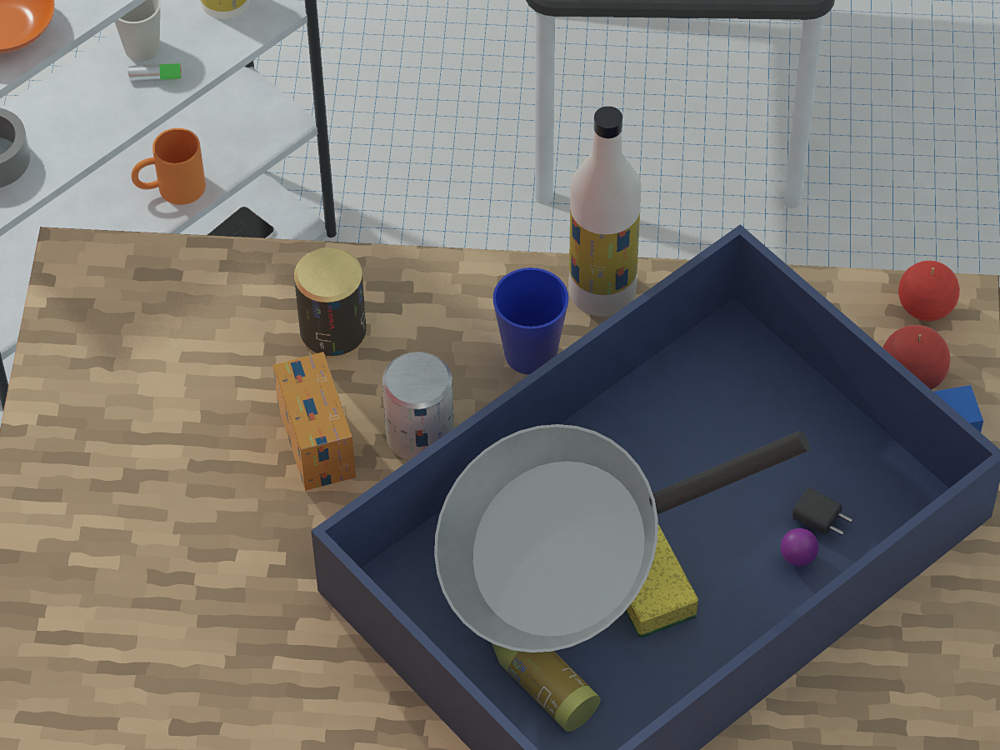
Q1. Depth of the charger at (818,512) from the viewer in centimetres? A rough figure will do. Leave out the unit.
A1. 318

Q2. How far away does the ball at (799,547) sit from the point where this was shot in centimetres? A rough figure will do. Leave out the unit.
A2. 313

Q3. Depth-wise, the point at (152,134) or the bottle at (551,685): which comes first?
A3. bottle at (551,685)

